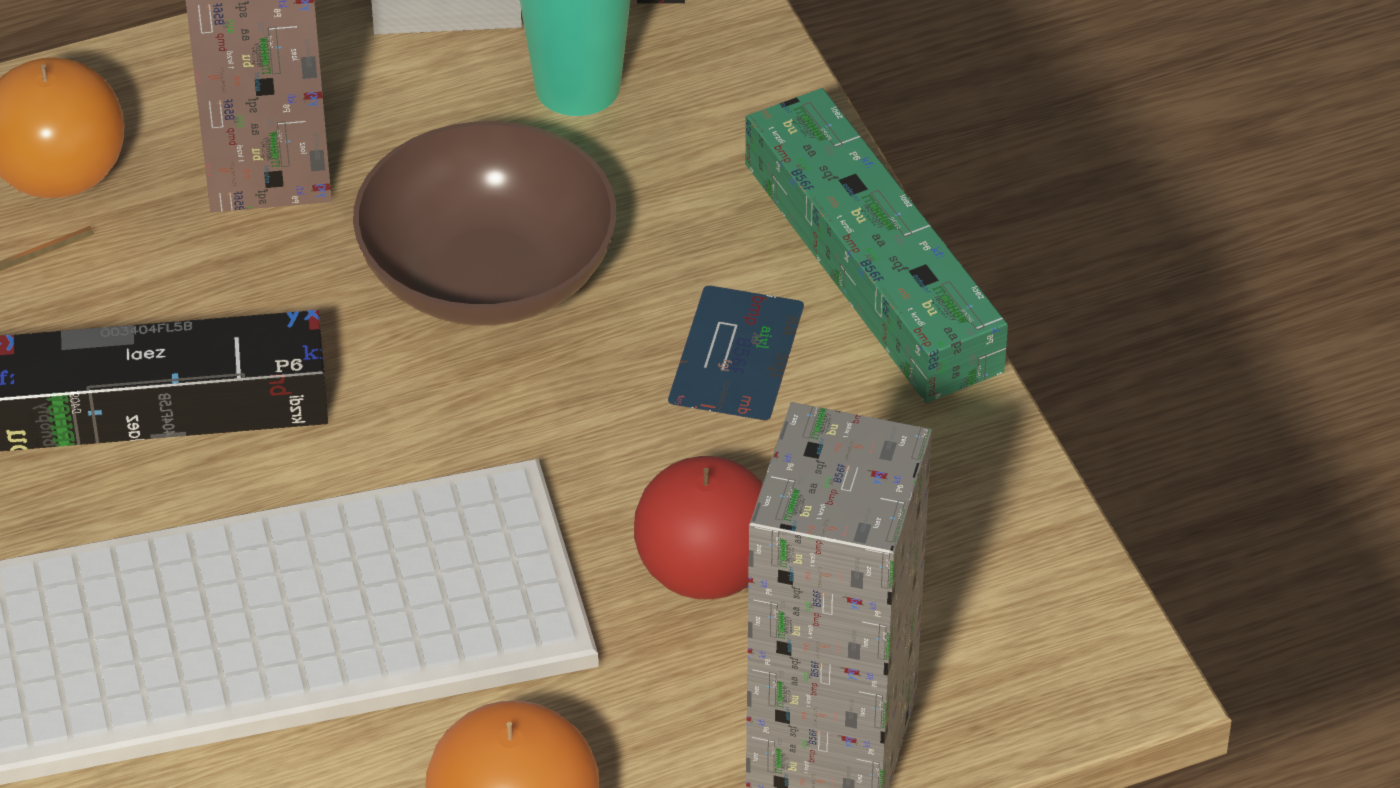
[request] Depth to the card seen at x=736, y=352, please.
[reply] around 7.5 feet
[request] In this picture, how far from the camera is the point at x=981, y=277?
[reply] around 10.7 feet
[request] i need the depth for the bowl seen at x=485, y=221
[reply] around 7.7 feet
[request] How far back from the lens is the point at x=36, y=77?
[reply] around 7.6 feet
